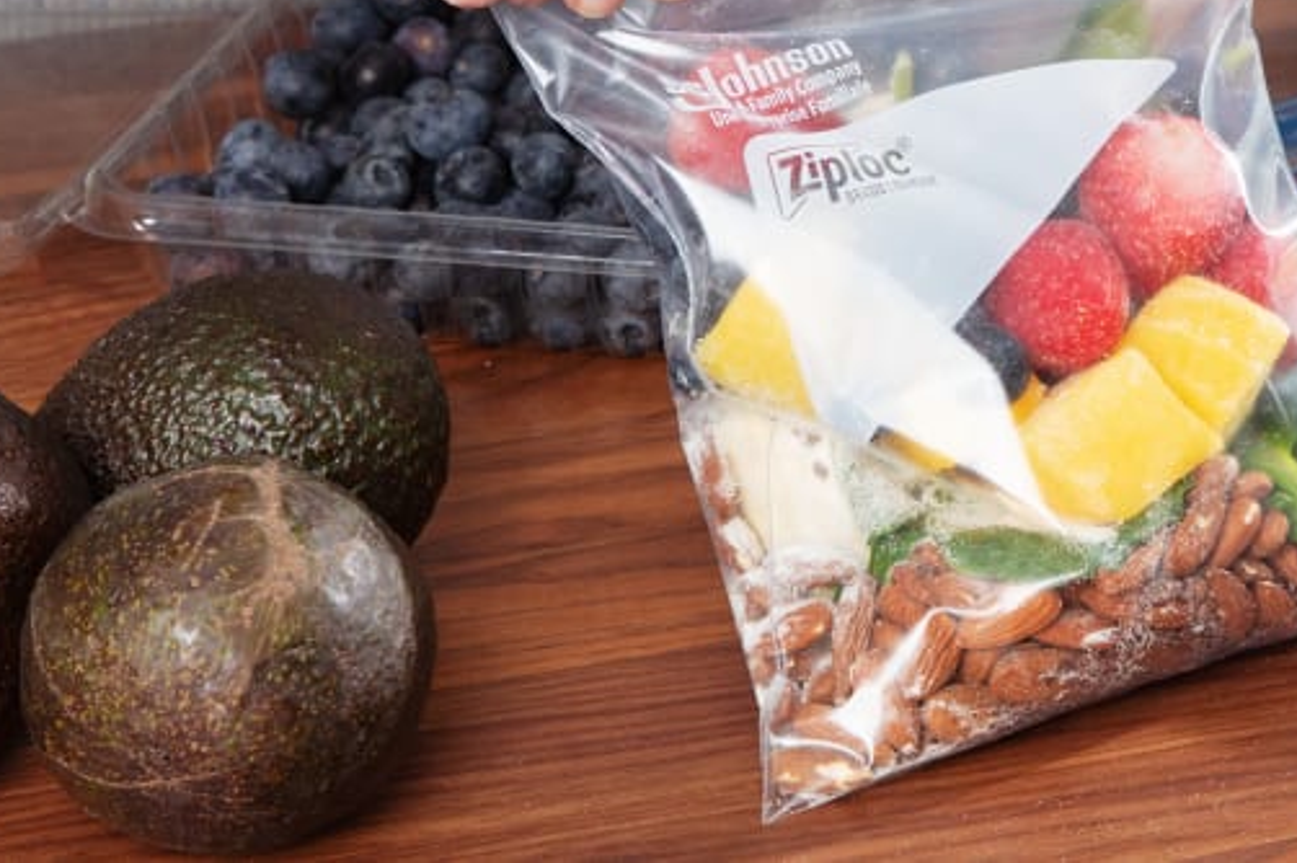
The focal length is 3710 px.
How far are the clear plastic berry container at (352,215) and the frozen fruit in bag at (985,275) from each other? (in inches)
7.1in.
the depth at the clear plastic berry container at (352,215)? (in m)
0.849m.
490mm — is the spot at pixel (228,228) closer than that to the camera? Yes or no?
No.
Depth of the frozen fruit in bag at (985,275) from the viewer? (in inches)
29.5in.
